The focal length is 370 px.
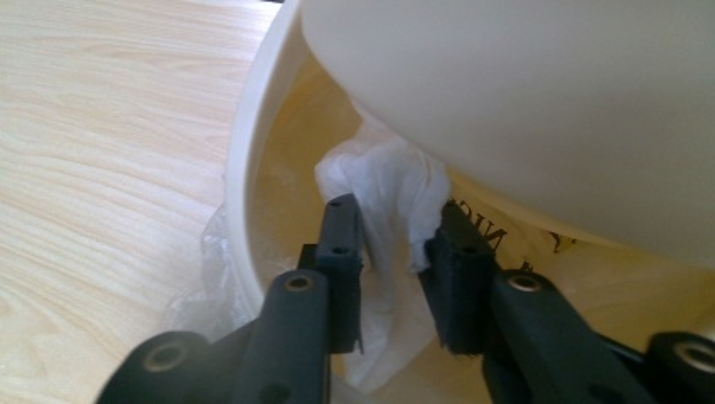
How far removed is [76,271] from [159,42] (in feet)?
0.769

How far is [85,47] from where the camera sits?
36.4cm

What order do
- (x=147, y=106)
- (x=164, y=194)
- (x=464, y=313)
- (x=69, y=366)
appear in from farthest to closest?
(x=147, y=106) → (x=164, y=194) → (x=69, y=366) → (x=464, y=313)

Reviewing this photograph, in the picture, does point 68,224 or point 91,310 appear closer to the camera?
point 91,310

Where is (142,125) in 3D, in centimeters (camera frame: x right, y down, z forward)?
(-18.1, -6.4, 30.7)

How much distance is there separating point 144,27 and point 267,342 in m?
0.427

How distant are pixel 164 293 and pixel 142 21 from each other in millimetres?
305

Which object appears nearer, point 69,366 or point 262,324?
point 262,324

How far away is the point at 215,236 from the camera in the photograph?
25.0 cm

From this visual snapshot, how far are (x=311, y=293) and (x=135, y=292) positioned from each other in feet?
0.718

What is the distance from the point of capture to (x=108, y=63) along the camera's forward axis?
0.351 metres

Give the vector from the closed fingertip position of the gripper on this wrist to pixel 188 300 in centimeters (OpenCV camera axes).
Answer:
(-11.6, 5.6, 11.8)

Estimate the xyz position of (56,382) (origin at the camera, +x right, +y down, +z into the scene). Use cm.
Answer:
(-17.5, 10.6, 21.3)

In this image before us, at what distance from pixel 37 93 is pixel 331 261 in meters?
0.404

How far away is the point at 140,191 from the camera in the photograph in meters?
0.275

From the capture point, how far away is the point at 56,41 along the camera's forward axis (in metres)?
0.374

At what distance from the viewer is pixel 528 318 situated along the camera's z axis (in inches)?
2.41

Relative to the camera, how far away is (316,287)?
7.1 cm

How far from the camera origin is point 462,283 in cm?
7.8

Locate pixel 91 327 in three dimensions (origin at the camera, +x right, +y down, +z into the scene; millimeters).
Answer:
(-165, 79, 227)

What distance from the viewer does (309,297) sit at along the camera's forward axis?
68mm

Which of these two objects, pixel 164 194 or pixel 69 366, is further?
pixel 164 194

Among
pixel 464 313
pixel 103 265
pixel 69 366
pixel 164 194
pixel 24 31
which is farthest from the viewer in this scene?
pixel 24 31

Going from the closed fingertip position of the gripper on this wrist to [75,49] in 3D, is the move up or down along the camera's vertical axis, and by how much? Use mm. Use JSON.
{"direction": "up", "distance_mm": 159}

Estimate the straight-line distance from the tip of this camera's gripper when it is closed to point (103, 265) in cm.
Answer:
22.8

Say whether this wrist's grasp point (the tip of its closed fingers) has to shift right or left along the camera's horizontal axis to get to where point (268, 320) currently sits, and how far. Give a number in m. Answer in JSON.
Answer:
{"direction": "left", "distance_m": 0.024}

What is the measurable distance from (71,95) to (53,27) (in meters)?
0.118
